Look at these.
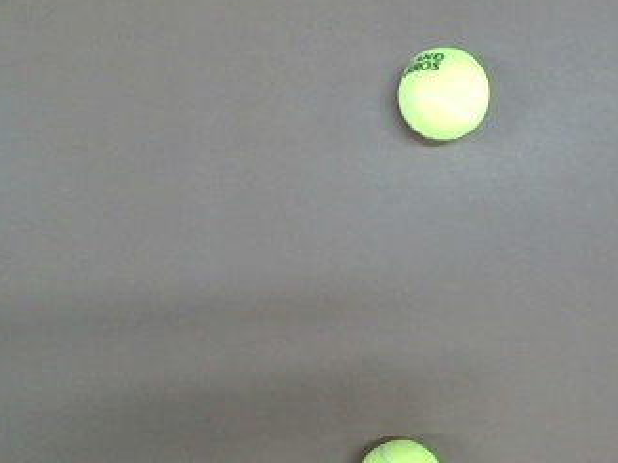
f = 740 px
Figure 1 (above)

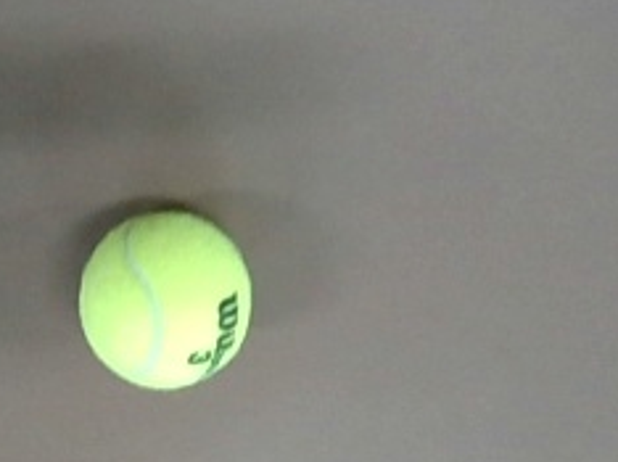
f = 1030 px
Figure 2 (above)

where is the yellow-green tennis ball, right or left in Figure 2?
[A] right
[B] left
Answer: [B]
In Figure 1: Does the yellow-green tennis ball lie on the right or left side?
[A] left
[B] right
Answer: [B]
